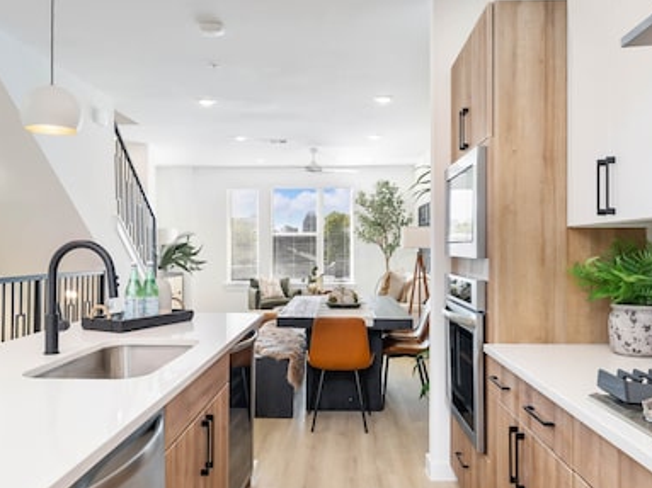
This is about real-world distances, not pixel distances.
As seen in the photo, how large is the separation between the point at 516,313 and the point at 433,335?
35.0 inches

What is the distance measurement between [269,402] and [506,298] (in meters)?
2.58

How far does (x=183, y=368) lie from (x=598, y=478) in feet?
3.79

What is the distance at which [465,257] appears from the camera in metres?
2.50

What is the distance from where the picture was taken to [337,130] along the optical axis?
21.5 feet

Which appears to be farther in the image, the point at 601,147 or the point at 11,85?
the point at 11,85

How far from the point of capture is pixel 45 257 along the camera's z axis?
16.9 ft

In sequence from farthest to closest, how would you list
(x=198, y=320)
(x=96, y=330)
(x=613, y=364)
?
(x=198, y=320)
(x=96, y=330)
(x=613, y=364)

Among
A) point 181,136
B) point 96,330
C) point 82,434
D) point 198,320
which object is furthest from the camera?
point 181,136

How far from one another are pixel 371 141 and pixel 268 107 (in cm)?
213

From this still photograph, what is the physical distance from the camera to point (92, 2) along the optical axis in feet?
10.2

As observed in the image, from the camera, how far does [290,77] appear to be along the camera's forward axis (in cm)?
454

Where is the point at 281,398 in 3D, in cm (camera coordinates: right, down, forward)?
(-35, 122, 423)

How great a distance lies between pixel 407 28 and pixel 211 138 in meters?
4.07

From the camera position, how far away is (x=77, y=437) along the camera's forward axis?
1.03 meters

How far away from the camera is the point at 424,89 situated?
4885 millimetres

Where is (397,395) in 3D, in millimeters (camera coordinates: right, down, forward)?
(647, 1370, 4866)

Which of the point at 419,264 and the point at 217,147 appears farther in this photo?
the point at 217,147

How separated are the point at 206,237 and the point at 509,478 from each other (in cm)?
809

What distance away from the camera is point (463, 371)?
2523 millimetres

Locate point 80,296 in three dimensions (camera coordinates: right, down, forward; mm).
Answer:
(-2234, 480, 4868)

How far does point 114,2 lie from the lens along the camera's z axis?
3108mm

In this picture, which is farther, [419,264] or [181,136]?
[181,136]
